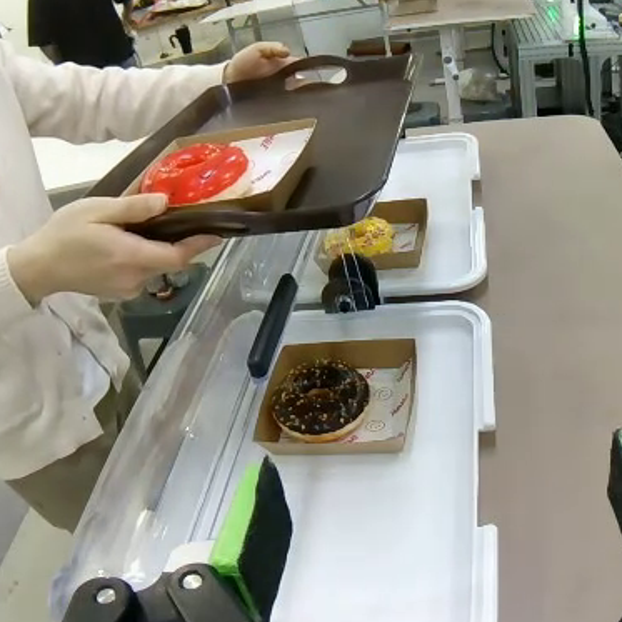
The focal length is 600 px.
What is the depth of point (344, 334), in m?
0.65
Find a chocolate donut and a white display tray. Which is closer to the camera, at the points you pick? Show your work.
Chocolate donut: at (319, 396), depth: about 56.0 cm
White display tray: at (376, 541), depth: about 45.2 cm
Compare the depths: 45.2 < 56.0
Closer: white display tray
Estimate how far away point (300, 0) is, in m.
3.25
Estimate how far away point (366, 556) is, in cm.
44.1
